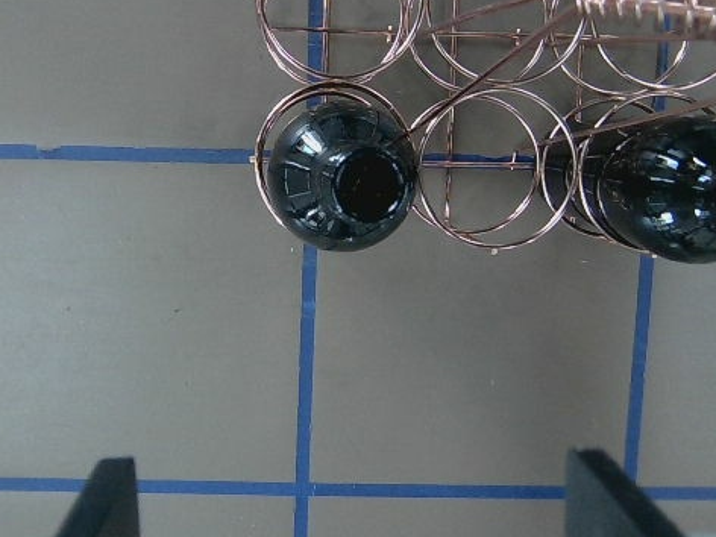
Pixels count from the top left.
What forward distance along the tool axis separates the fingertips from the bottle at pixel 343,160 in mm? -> 78
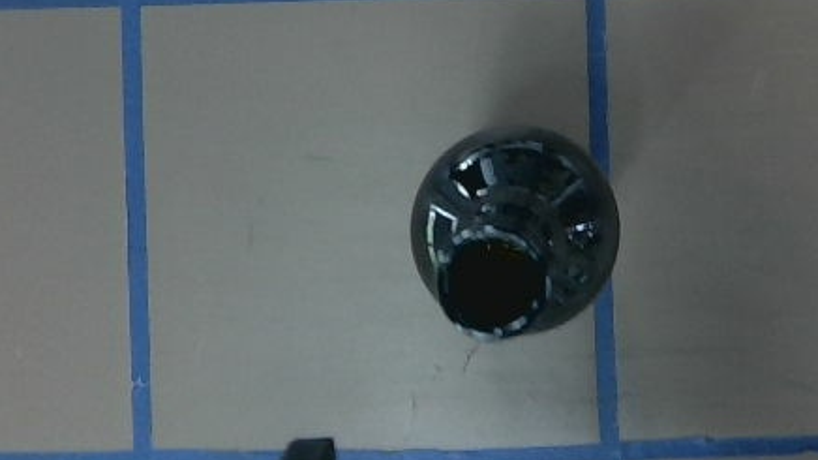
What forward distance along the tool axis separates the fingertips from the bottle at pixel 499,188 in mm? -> 126
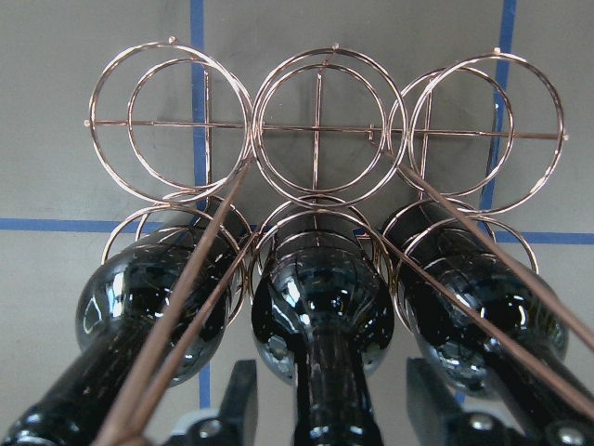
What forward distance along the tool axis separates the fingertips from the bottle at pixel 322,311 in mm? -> 25
